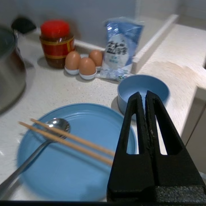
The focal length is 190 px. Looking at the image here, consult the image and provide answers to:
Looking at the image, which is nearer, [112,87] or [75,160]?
[75,160]

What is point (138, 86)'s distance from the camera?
428mm

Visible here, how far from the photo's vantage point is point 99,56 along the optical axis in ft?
1.572

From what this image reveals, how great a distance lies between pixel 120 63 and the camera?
453 millimetres

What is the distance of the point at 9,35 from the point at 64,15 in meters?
0.161

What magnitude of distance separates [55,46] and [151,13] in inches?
10.86

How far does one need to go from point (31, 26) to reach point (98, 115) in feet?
0.875

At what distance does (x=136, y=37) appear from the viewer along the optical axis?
1.441ft

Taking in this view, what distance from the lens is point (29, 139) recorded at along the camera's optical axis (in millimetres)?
343

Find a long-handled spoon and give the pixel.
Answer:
(36,151)

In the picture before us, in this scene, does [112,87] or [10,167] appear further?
[112,87]

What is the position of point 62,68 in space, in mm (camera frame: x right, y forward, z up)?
(-111, 534, 96)

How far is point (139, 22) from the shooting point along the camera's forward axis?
0.434 meters

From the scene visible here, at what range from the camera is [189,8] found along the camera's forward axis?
0.914 meters

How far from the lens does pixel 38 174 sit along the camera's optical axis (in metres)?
0.302

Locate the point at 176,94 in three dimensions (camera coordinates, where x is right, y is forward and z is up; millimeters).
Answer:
(183, 443, 22)

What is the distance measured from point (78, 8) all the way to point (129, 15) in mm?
139
